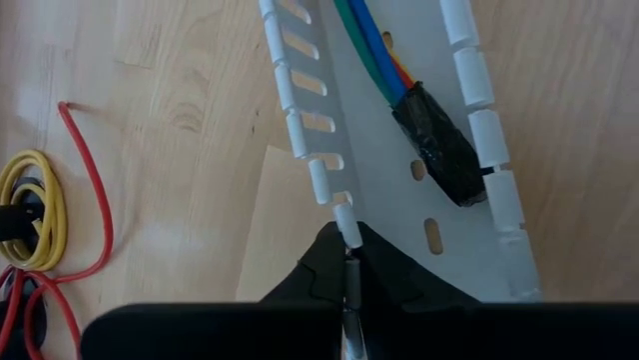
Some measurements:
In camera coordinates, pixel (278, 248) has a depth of 15.4 centimeters.
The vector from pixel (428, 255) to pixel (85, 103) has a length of 23.7 centimeters.
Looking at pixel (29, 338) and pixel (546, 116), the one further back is pixel (29, 338).
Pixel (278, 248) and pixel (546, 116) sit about 11.9 centimeters from each other.
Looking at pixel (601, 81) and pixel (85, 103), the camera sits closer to pixel (601, 81).
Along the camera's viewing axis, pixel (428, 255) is 12.1 centimeters out.
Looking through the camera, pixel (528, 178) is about 10.8 centimeters away.
